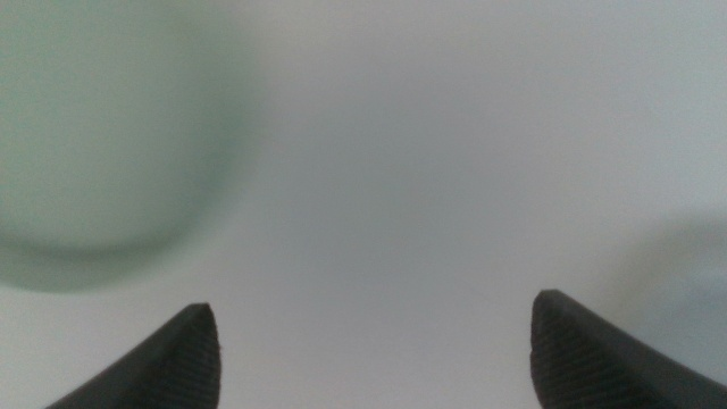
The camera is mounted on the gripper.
Which way should I jog the tool to line it up with the mint green bowl at pixel (101,147), left or right? Tell me briefly. Answer: left
would 30 cm of forward travel leave the gripper short of the mint green bowl at pixel (101,147)
(Y/N) Answer: N
Using the camera on my hand, how far up or down is the mint green bowl at pixel (101,147) from where I point (cm)? Tell me briefly. Answer: 0.6 cm up in the wrist view.
